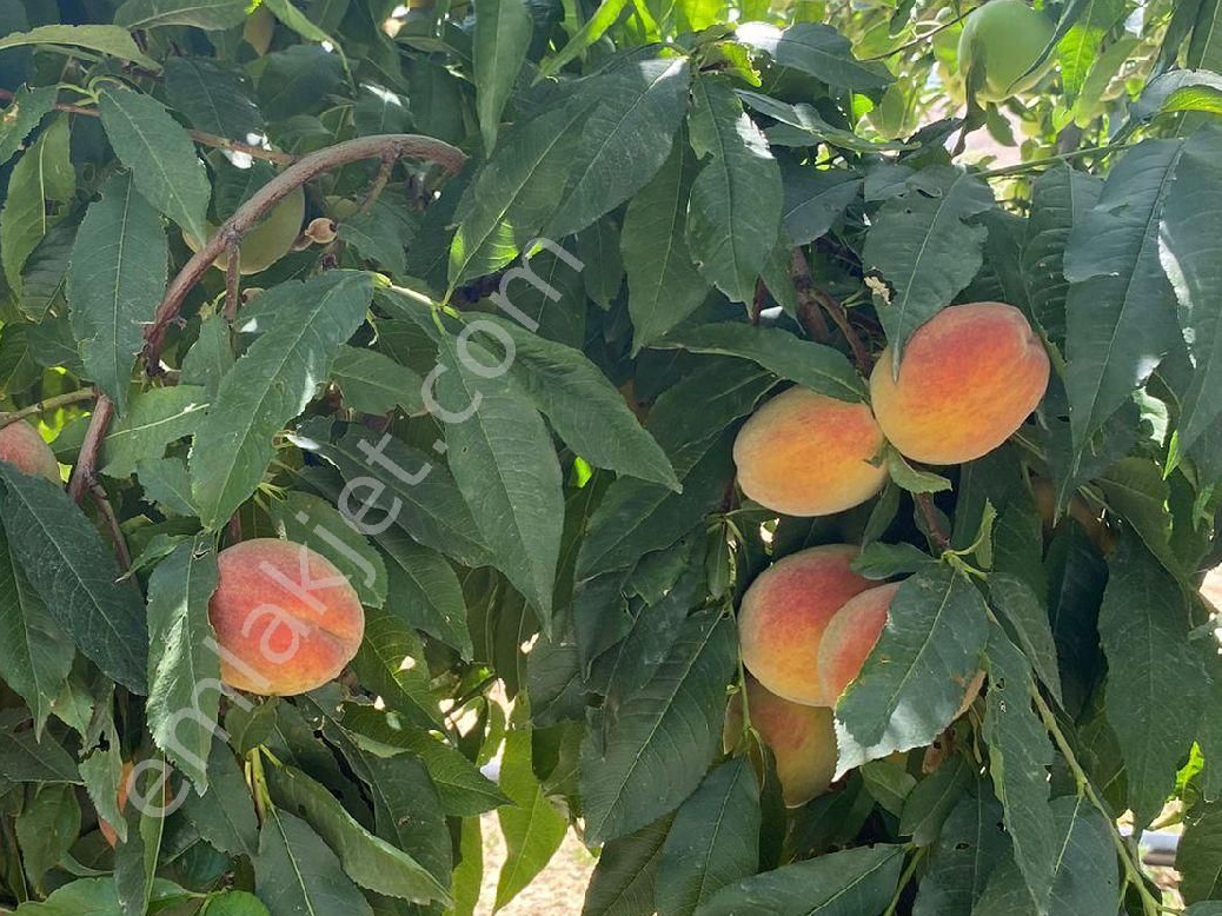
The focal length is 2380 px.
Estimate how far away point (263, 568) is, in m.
0.94
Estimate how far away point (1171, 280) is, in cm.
86.4
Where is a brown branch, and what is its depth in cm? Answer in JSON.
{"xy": [241, 232], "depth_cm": 95.4}
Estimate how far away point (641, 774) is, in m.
1.05
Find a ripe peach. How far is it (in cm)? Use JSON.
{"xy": [961, 383], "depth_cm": 96.8}
